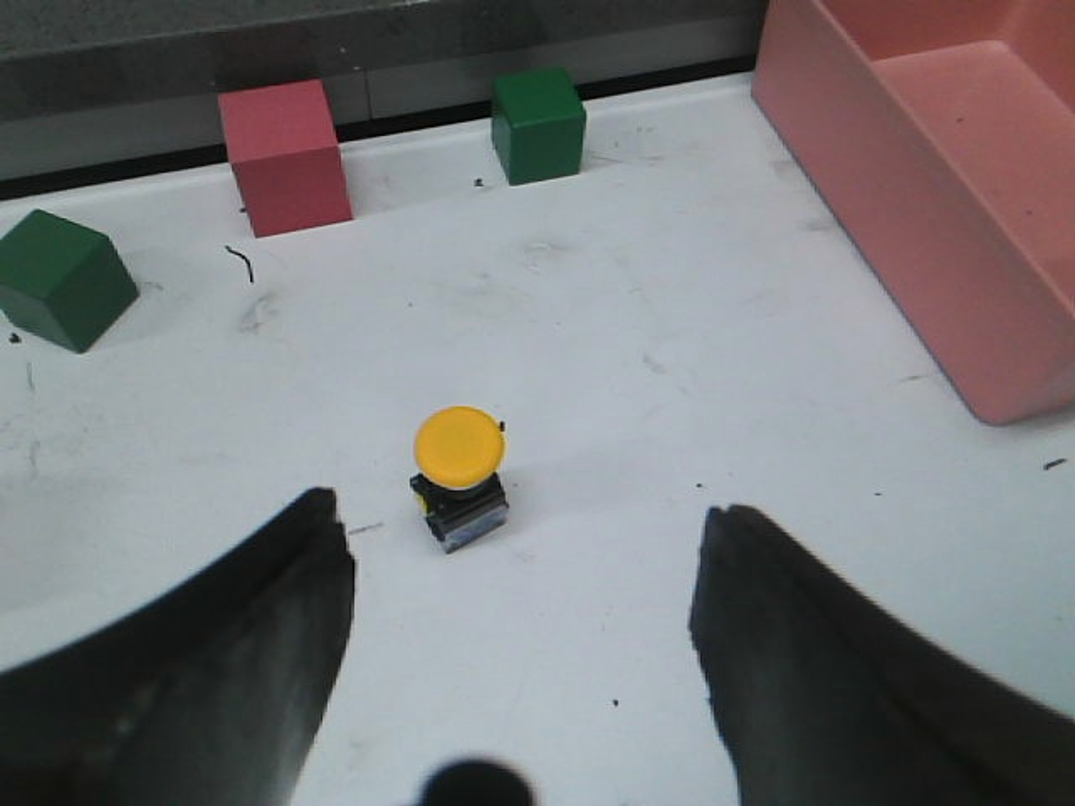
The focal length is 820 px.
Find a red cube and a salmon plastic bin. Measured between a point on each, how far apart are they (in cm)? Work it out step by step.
Red cube: at (281, 141), depth ≈ 46.0 cm
Salmon plastic bin: at (916, 141), depth ≈ 43.5 cm
Offset in the image plane ≈ 34.1 cm
Depth offset = 46.0 − 43.5 = 2.5 cm
Total distance = √(offset in the image plane² + depth offset²) = √(34.1² + 2.5²) = 34.2 cm
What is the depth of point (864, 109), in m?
0.470
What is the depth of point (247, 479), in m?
0.409
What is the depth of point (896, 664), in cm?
7.6
